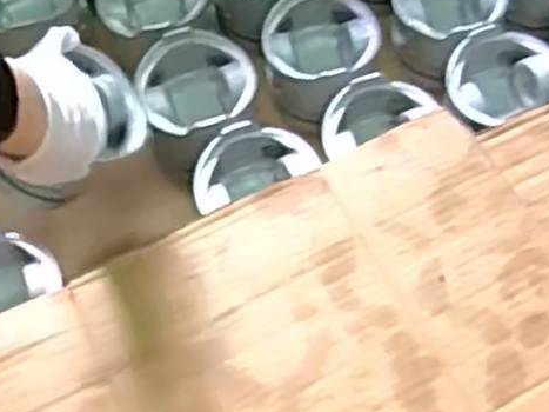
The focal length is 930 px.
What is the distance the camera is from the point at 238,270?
2.295ft

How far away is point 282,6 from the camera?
0.86m

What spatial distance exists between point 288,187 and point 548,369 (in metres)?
0.24

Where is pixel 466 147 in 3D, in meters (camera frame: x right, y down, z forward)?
(0.153, -0.046, 0.735)

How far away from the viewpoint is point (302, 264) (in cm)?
69.4

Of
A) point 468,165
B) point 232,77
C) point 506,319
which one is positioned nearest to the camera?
point 506,319

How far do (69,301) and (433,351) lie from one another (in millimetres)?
266

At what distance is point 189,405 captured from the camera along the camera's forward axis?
2.149ft

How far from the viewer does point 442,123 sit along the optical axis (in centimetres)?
75.3

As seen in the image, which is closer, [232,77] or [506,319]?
[506,319]

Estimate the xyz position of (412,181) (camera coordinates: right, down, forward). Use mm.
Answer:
(107, -19, 721)

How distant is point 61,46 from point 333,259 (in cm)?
25.1

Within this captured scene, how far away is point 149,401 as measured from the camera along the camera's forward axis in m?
0.66

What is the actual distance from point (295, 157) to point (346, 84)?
8.1 centimetres

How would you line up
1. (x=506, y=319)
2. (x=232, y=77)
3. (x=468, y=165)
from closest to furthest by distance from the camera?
(x=506, y=319) → (x=468, y=165) → (x=232, y=77)

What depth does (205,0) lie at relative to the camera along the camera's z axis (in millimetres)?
863

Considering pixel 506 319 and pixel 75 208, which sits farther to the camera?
pixel 75 208

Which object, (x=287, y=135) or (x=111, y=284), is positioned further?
(x=287, y=135)

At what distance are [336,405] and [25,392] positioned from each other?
21.5 centimetres

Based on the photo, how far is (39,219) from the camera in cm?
82.0

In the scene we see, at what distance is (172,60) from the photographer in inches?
34.13

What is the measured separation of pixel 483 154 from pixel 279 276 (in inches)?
7.52

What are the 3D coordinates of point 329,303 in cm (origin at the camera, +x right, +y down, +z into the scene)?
(4.0, 7.0, 67.7)
